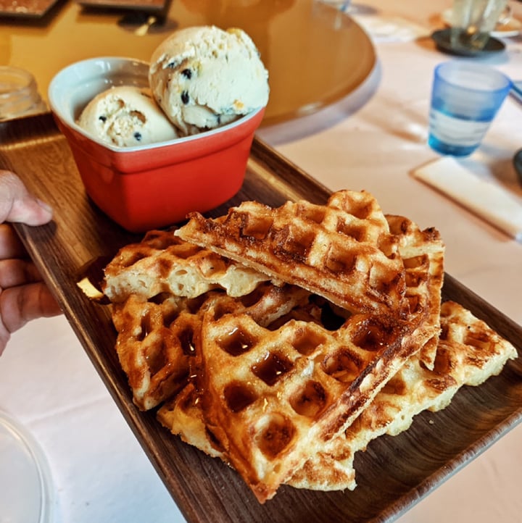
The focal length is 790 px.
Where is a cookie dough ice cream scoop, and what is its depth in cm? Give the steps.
Position in the image: (208, 77)
Edges: (150, 81), (267, 74)
Span in the image = sqrt((267 - 150)^2 + (81 - 74)^2) = 117 px
Real span ≈ 5.6 cm
Depth = focal length * real span / span in the image = 790 * 5.6 / 117 = 37.8 cm
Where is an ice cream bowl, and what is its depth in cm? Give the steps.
Position in the image: (147, 166)
Edges: (48, 99), (230, 198)
Span in the image = sqrt((230 - 48)^2 + (198 - 99)^2) = 207 px
Real span ≈ 10.1 cm
Depth = focal length * real span / span in the image = 790 * 10.1 / 207 = 38.5 cm
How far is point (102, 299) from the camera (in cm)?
35.5
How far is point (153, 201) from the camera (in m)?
0.388
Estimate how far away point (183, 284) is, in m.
0.338
